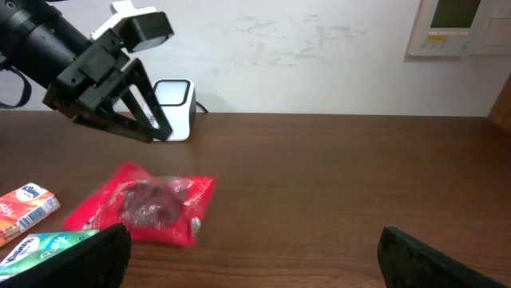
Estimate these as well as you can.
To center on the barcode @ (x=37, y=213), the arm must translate left.
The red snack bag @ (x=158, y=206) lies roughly 22.3 cm from the fingertips.
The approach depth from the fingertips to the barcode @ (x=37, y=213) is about 17.6 cm.
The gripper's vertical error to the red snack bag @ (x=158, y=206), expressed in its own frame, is 11.3 cm down.
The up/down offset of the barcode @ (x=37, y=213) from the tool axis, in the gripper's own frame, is 13.7 cm down.
